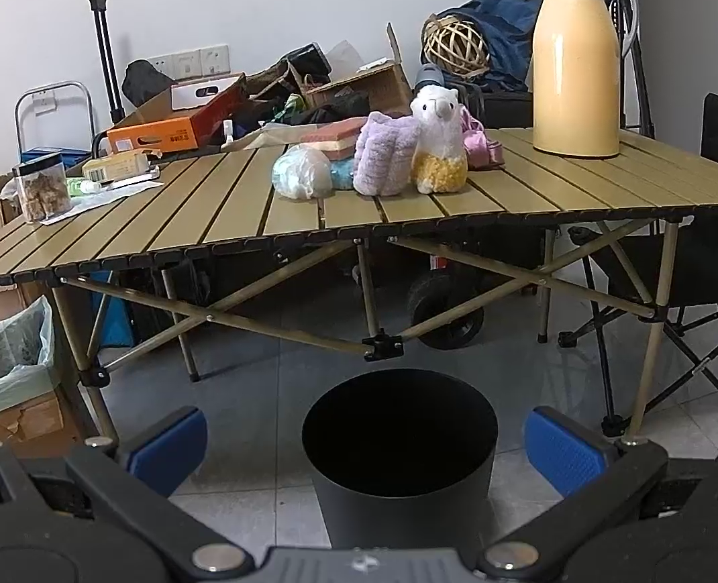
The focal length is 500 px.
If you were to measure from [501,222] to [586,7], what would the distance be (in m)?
0.42

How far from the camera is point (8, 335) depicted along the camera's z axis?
723mm

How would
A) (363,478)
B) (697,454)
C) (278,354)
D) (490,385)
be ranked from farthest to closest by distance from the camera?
(278,354) → (490,385) → (697,454) → (363,478)

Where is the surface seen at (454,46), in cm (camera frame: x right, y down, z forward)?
(26.6, -68.7, 127.0)

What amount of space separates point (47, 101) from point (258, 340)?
1069 millimetres

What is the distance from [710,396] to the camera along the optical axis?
86.7 cm

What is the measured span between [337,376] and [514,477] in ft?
1.53

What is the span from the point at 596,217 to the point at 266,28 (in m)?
1.24

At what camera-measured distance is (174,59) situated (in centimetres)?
134.4

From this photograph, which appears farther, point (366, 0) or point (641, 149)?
point (366, 0)

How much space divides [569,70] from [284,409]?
2.697 feet

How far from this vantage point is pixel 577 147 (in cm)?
67.8

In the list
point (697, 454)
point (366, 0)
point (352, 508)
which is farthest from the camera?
point (366, 0)

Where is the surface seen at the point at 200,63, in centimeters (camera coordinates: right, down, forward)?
(-48.4, -69.3, 136.2)

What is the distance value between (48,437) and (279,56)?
4.008 feet

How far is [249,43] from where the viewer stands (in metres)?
1.35

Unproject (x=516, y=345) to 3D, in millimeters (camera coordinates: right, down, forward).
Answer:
(372, 128, 1144)

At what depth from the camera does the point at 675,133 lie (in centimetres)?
219.7

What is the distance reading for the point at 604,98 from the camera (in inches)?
25.32

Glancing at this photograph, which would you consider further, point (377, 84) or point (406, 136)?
point (377, 84)

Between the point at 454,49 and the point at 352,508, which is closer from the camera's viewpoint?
the point at 352,508

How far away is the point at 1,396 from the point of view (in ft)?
1.79

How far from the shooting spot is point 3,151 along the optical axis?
53.48 inches
